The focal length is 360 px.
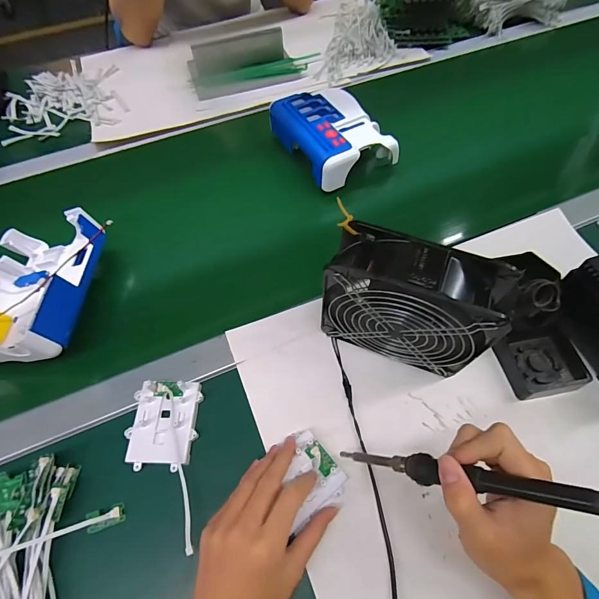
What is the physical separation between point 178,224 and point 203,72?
28.6 cm

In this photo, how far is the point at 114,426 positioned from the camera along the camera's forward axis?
362 millimetres

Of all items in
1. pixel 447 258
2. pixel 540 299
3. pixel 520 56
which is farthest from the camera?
pixel 520 56

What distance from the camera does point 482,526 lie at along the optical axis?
0.767 feet

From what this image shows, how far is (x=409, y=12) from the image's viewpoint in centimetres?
68.9

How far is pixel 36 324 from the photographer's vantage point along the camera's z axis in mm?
366

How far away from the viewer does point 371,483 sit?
342 mm

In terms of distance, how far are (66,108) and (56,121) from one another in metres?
0.035

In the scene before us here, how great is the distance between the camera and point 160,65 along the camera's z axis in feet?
2.413

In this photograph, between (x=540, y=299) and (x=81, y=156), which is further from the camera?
(x=81, y=156)

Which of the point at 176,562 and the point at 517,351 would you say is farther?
the point at 517,351

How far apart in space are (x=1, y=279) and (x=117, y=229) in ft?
0.802

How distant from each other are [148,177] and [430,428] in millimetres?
633

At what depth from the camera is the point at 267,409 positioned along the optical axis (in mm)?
385

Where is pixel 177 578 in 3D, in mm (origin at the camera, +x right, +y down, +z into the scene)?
(-111, 253, 326)

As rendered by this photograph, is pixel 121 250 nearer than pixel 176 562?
No

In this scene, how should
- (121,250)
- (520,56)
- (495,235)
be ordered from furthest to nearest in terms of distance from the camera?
(520,56)
(121,250)
(495,235)

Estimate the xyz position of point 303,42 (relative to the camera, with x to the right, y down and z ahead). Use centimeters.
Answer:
(0.7, -51.9, 72.6)

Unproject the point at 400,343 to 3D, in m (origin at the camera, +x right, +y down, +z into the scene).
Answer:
(0.100, 0.044, 0.356)

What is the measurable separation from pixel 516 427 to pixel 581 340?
12.5 cm

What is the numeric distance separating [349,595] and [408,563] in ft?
0.188

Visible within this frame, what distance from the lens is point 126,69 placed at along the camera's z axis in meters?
0.731

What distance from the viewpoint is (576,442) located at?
0.372 metres
